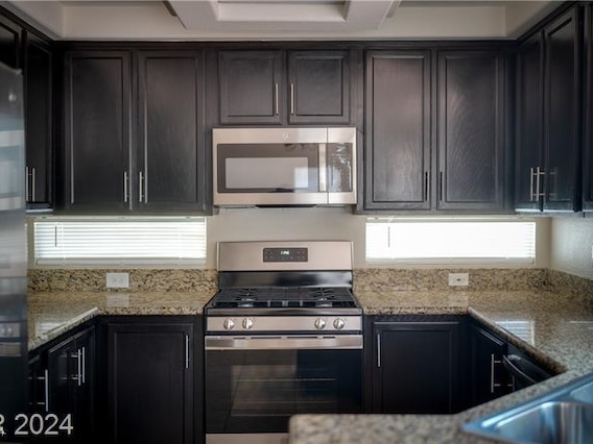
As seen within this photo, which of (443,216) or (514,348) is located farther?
(443,216)

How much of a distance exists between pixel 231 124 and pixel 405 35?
42.7 inches

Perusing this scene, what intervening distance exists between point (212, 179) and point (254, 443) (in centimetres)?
142

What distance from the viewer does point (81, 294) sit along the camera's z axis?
3.06 meters

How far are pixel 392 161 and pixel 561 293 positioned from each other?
1.25m

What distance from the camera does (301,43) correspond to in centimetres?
287

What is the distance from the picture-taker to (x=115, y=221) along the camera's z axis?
3162 millimetres

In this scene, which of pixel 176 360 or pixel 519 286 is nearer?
pixel 176 360

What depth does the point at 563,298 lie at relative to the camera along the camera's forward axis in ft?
9.61

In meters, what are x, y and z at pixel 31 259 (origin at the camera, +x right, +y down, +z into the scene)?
(-1.64, 0.23, 3.14)

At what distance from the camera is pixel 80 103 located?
2.84 m

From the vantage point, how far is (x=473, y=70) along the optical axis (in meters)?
2.91

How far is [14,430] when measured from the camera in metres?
1.59

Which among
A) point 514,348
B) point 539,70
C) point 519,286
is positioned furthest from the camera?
point 519,286

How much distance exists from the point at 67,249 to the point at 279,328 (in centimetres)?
150

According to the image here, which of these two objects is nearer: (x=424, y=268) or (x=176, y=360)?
(x=176, y=360)

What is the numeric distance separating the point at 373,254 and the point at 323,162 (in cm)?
74

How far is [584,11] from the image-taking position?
7.22 feet

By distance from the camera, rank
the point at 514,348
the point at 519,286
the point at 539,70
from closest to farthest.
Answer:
the point at 514,348 → the point at 539,70 → the point at 519,286

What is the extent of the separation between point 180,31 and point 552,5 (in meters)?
1.85

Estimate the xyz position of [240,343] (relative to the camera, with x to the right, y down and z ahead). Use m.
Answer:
(-0.28, 0.62, 2.60)

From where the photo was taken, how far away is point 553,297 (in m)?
2.98

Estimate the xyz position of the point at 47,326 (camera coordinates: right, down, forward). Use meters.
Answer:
(-1.07, 0.45, 2.18)
